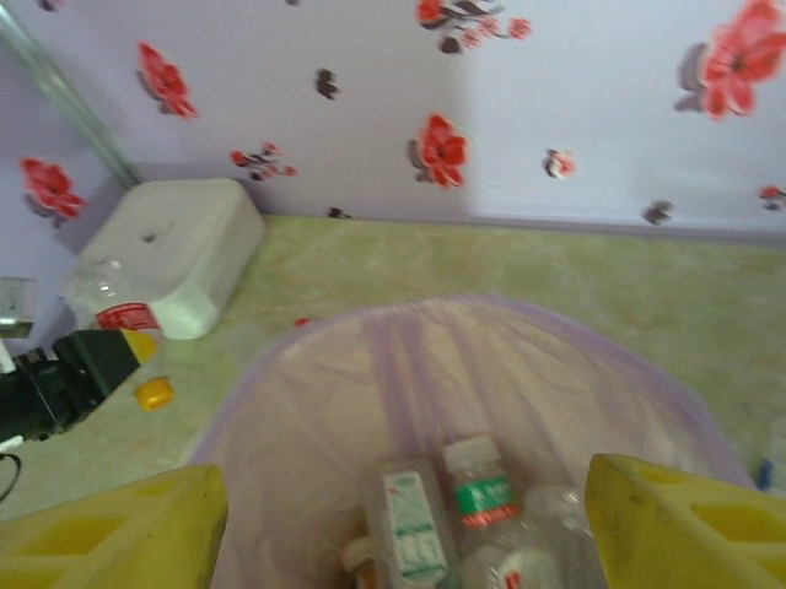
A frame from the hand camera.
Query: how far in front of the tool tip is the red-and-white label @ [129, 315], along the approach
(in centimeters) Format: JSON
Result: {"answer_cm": 32}
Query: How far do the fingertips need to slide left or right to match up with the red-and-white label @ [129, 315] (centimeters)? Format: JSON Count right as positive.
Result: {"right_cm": -25}
